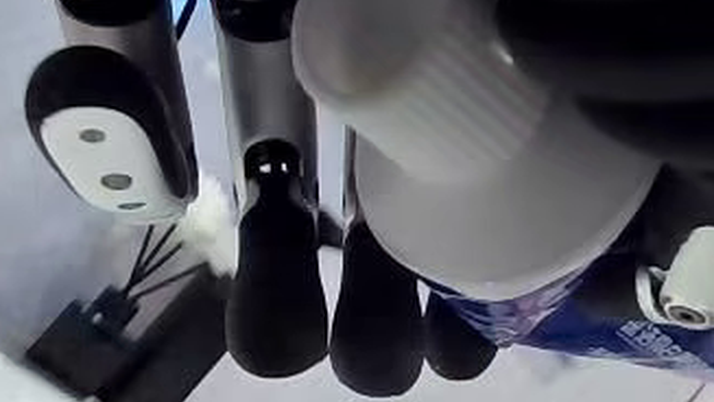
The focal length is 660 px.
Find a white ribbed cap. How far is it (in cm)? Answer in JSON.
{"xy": [398, 51], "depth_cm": 6.1}
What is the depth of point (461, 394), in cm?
56.4
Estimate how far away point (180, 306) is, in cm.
41.3
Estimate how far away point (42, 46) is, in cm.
37.0
